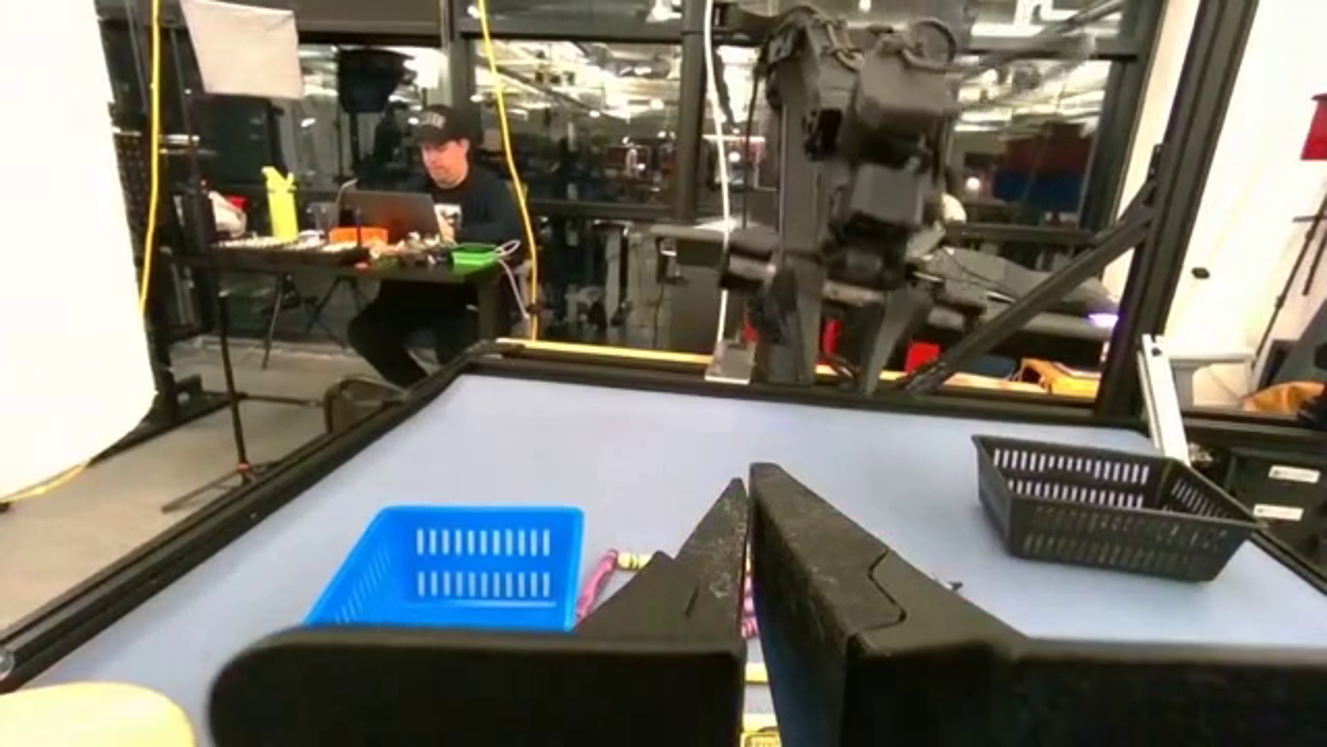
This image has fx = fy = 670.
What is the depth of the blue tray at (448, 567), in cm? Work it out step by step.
Physical span ≈ 12.1 cm
Opposite edges: (342, 564), (576, 569)
Span in pixels = √((576 - 342)² + (569 - 564)²) = 234 px
Distance from the camera = focal length × physical span / span in pixels = 670 × 12.1 / 234 = 34.6 cm
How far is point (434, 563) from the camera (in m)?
0.38
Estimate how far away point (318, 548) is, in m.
0.42
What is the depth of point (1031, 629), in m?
0.39
